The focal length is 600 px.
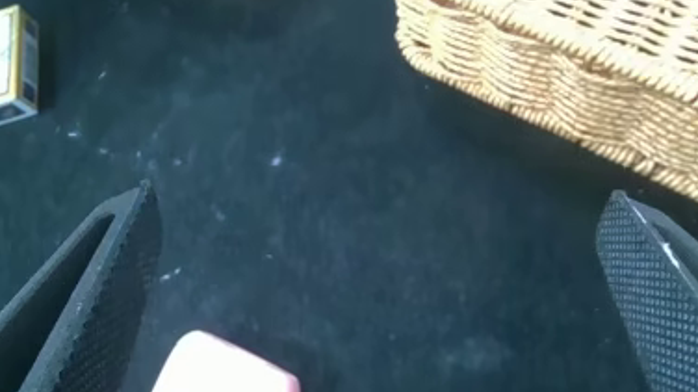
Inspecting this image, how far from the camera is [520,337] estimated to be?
231 mm

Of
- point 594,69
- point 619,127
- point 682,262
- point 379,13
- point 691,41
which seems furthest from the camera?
point 379,13

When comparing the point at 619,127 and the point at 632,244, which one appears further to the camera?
the point at 619,127

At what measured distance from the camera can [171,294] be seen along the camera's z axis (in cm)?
26.9

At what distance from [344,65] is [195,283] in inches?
4.92

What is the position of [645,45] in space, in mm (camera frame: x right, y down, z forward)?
(124, -62, 259)

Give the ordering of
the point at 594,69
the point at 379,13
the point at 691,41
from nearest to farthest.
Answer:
the point at 594,69
the point at 691,41
the point at 379,13

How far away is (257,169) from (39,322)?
199 millimetres

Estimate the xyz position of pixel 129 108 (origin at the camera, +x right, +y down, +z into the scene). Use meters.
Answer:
(-0.115, -0.045, 0.316)

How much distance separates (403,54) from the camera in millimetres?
291

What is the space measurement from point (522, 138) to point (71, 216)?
219mm

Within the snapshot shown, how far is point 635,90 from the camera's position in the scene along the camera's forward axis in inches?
7.99

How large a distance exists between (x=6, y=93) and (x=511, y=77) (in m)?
0.26

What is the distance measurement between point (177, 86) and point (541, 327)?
21.2cm

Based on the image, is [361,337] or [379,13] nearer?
[361,337]

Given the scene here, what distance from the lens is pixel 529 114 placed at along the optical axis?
0.846 feet

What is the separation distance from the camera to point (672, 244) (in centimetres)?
9.5

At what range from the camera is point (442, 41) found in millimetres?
256

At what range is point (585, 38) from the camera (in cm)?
19.6

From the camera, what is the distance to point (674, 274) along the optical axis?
0.09 meters

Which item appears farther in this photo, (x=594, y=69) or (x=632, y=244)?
(x=594, y=69)

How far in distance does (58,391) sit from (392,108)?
222mm

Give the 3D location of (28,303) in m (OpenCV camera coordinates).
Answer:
(-0.049, 0.016, 0.089)
